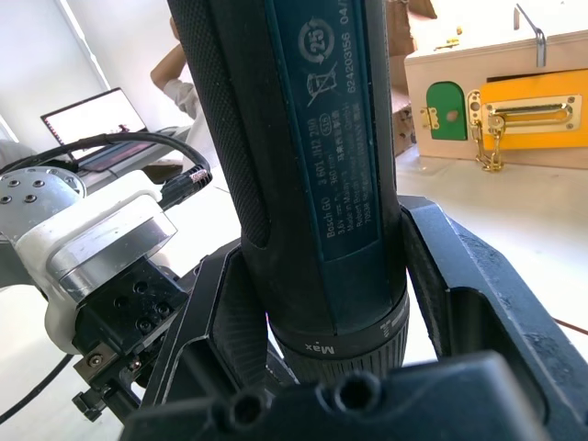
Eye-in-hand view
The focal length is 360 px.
Tell me by how much the spot at pixel (50,325) is farther from the camera than the spot at pixel (259,367).
It's 6.4 cm deeper.
Depth reading at the spot at pixel (507,81)?
I'd estimate 35.4 cm.
Estimate the distance from the camera to the spot at pixel (425,130).
45.6 cm from the camera.
